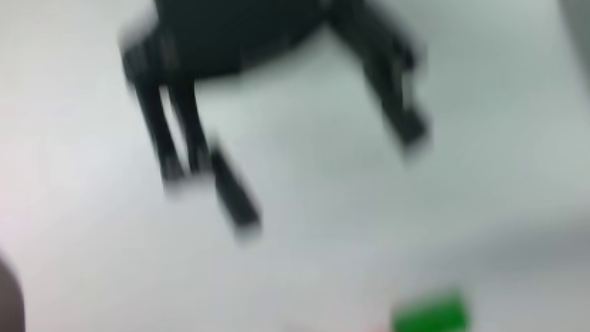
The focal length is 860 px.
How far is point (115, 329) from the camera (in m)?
0.393
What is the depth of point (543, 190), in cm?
40.7
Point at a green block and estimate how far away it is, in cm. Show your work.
Pixel: (421, 322)
Opposite edges: (392, 330), (466, 312)
Size in the image = √((466 - 392)² + (330 - 312)²) = 76 px
True size ≈ 3.3 cm
Distance from the camera = focal length × true size / size in the image = 860 × 3.3 / 76 = 37.3 cm
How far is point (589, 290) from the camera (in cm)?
37.6
